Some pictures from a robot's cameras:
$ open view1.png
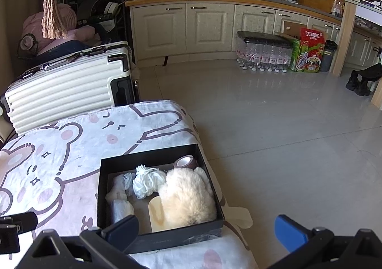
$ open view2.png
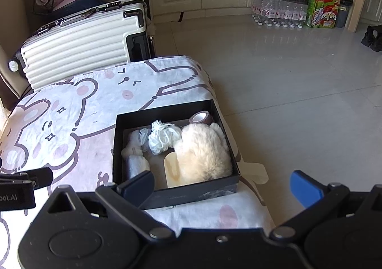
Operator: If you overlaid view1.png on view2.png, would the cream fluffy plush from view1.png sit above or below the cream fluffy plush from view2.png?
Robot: Below
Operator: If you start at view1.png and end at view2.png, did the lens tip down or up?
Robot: Down
